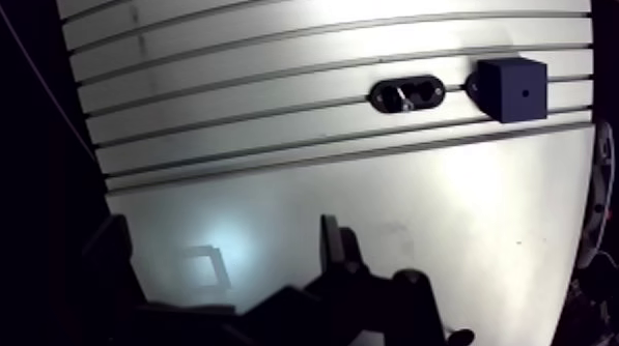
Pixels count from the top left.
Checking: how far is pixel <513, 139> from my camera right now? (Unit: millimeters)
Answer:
536 millimeters.
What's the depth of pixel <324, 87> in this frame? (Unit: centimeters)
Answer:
51.9 centimeters.
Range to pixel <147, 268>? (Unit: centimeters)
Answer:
60.7 centimeters.
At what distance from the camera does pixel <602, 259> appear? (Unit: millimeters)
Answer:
1773 millimeters.
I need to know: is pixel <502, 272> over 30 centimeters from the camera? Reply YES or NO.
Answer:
YES.
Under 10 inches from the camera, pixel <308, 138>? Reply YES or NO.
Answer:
NO.
